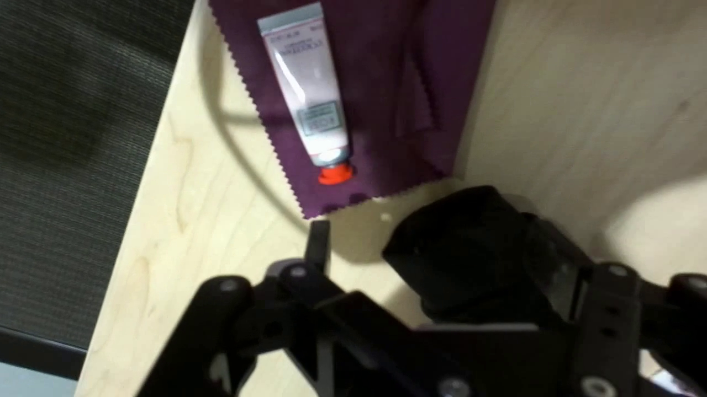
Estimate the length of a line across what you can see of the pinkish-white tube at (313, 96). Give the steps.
Real size ≈ 2.6 cm
Edge pixels: (287, 105), (339, 89)
Size in the image = sqrt((339 - 287)^2 + (105 - 89)^2) = 54 px
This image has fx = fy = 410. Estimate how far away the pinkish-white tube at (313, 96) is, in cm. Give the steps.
Distance from the camera = focal length * real size / size in the image = 410 * 2.6 / 54 = 19.7 cm
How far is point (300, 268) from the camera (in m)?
0.119
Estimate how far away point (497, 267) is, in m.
0.203
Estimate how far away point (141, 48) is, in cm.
92.3
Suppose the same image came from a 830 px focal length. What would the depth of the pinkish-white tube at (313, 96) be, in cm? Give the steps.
Distance from the camera = focal length * real size / size in the image = 830 * 2.6 / 54 = 40.0 cm
